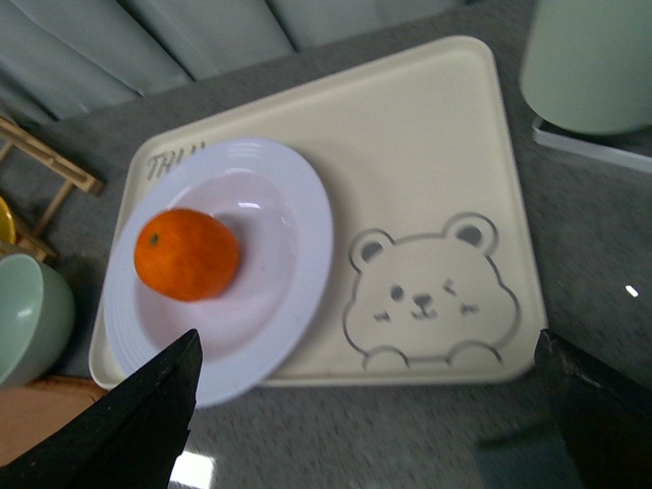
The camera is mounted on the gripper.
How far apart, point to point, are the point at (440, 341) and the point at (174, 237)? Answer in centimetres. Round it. ~20 centimetres
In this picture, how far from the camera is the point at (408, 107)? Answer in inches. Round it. ~13 inches
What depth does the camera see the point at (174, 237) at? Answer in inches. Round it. ~12 inches
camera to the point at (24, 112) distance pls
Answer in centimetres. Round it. ~60 centimetres
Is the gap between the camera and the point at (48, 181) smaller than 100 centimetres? yes
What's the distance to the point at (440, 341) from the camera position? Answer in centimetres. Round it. ~26 centimetres
